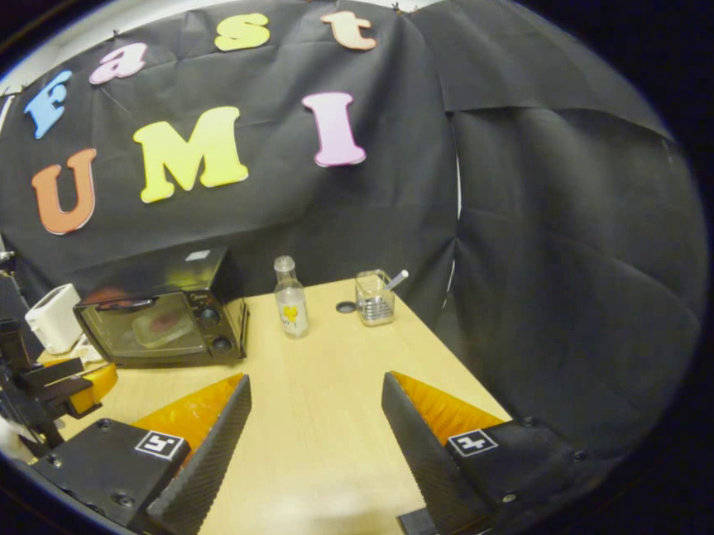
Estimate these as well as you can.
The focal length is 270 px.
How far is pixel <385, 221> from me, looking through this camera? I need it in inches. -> The depth is 35.5 inches.
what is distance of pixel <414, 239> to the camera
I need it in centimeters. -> Roughly 96.3 centimeters from the viewpoint.
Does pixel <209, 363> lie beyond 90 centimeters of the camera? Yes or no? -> no
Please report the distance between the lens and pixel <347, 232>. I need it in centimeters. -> I'd say 87.2 centimeters.
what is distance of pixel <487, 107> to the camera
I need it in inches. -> Roughly 25.9 inches from the viewpoint.
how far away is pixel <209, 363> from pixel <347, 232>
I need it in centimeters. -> I'd say 61.4 centimeters.
